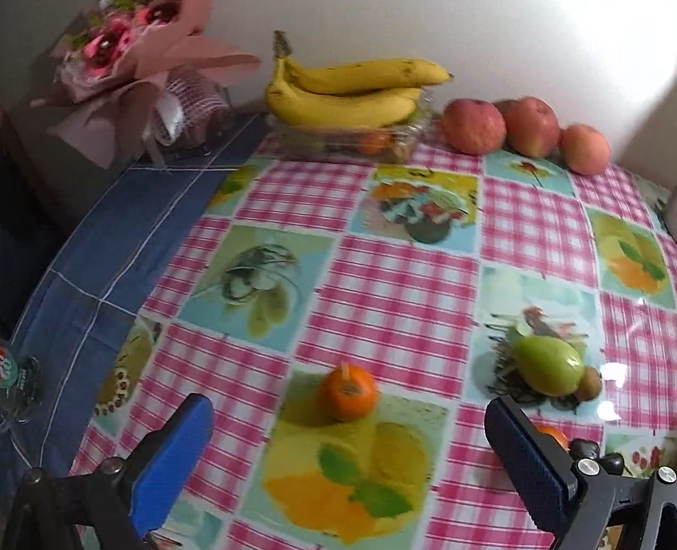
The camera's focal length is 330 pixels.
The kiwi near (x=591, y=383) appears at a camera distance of 16.8cm.
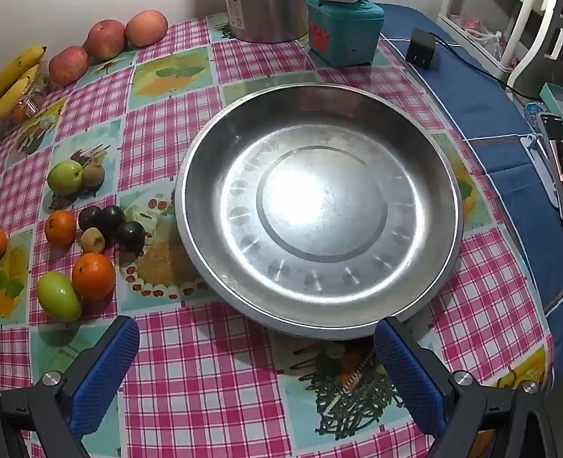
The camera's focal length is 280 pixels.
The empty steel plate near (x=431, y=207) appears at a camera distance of 22.5cm.
